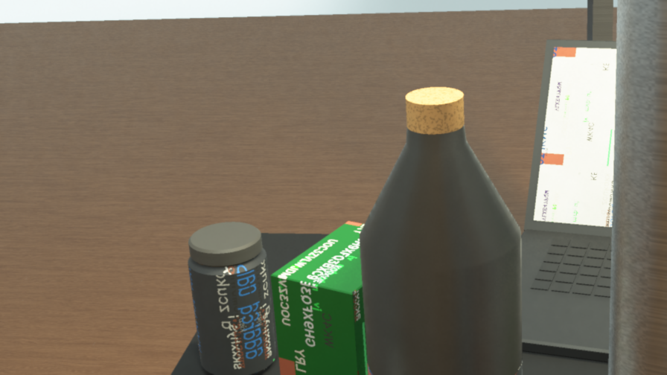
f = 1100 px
Measured from the camera, the bottle at pixel (441, 256) is 56.3cm away.
Of the jar at pixel (231, 299) and pixel (389, 235), the one with the larger depth is the jar at pixel (231, 299).
Between pixel (318, 315) and pixel (254, 308), the one that lies farther from the camera is pixel (254, 308).
Pixel (643, 212) lies at roughly 38.9cm from the camera.
Seen from the camera, pixel (516, 208) lies at a depth of 294.8cm.
